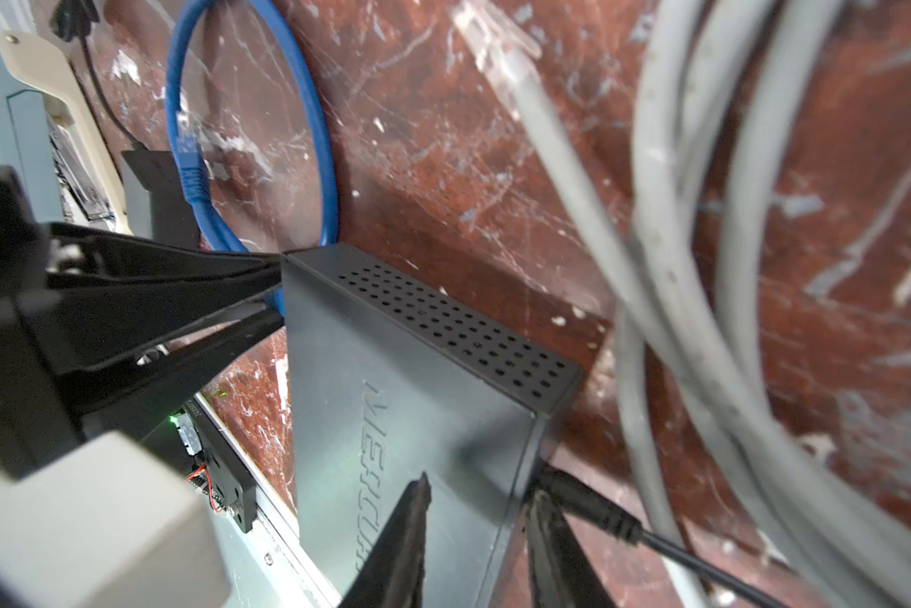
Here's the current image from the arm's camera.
Would the gripper have to move left or right to meet the switch located at [415, 369]? Left
What's the fingertip-to-target distance if the target is the black power lead located at [596, 514], in centimetres? Round it. 3 centimetres
